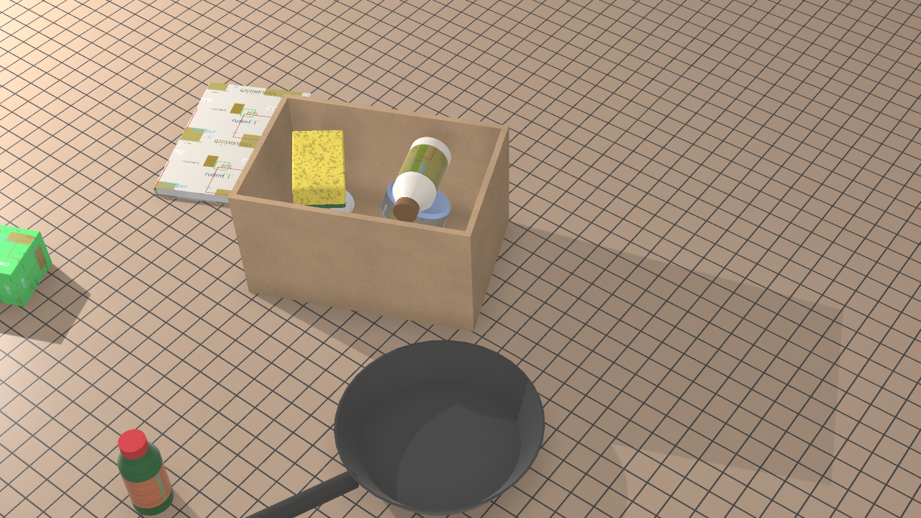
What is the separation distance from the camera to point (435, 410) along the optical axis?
1.520m

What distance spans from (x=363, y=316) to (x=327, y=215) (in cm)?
17.0

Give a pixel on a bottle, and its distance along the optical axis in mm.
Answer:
(144,473), 1382 mm

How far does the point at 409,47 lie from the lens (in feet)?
6.590

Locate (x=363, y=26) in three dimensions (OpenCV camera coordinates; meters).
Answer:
(-0.154, -0.371, 2.049)

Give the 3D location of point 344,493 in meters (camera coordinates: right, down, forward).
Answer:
(-0.128, 0.258, 1.411)

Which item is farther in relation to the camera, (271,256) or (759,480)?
(271,256)

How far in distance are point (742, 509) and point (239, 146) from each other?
872 millimetres

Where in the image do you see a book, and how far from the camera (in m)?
(218, 142), 1.845 m

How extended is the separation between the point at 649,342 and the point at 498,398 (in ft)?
0.678

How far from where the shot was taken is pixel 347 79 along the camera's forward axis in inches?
77.09

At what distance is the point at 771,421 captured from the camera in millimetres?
1499

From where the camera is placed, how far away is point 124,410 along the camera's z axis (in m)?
1.539

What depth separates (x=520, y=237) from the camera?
1717 millimetres

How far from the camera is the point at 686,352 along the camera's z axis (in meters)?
1.573

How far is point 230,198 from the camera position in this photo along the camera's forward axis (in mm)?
1540

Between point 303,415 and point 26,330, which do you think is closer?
point 303,415

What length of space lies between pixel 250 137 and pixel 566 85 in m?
0.477

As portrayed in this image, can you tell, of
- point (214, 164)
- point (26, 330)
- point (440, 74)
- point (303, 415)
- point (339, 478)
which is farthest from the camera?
point (440, 74)
